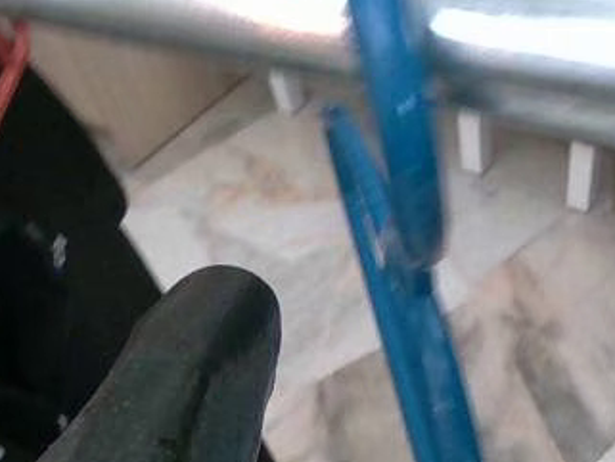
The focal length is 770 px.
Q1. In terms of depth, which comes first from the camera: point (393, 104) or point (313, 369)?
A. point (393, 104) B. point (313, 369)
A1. A.

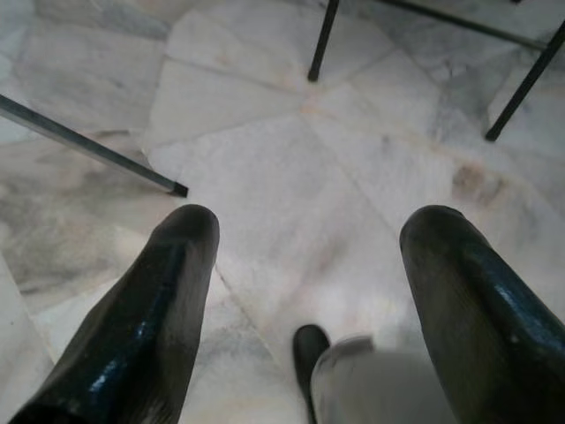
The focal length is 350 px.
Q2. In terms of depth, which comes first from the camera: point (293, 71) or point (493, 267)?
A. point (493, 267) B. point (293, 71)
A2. A.

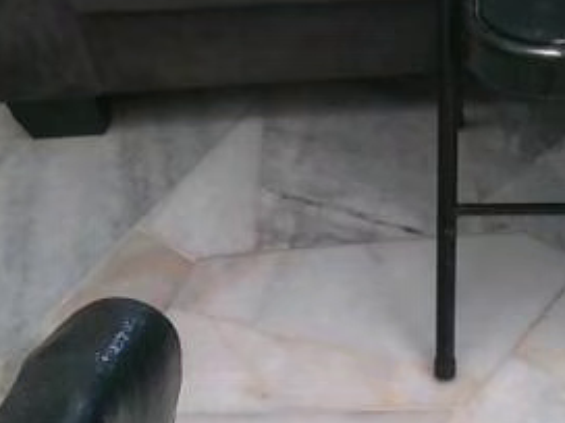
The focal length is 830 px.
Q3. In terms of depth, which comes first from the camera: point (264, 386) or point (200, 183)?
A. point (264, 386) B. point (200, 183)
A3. A.

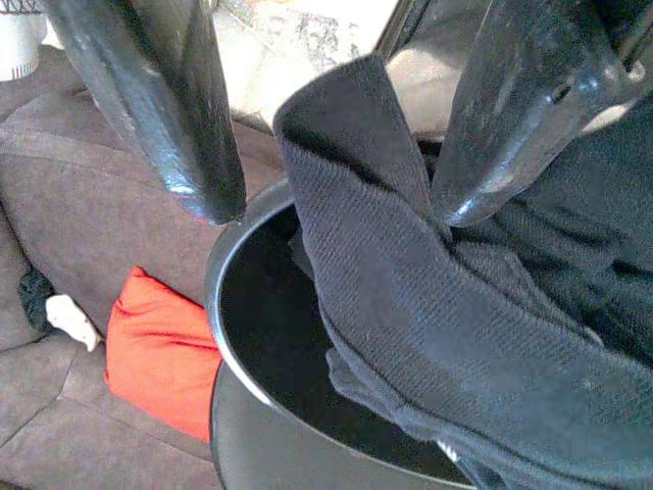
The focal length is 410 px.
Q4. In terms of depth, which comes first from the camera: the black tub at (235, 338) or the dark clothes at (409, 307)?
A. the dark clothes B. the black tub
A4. A.

